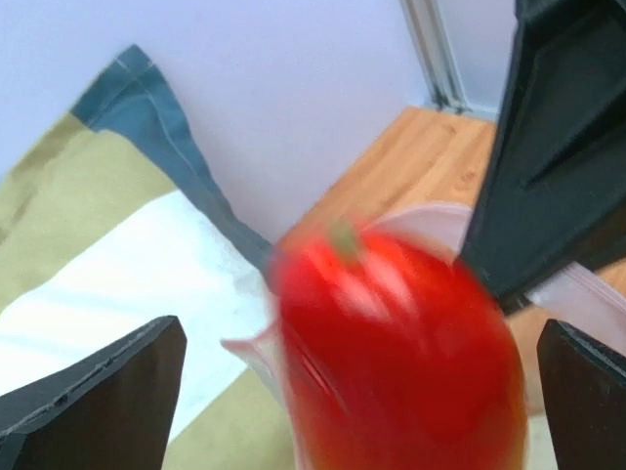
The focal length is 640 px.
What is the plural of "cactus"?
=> Cacti or cactuses
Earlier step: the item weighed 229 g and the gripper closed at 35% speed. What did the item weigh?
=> The item weighed 229 g.
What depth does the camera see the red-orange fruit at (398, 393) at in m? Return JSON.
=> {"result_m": 0.14}
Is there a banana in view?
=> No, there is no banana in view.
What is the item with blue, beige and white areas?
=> A piece of fabric
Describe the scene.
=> A shiny, blurry red object with a green spot on top is close to the camera, among dark gripper parts. Behind it are a fabric with blue, beige and white areas and a wood-grain surface. A plain pale surface fills much of the background.
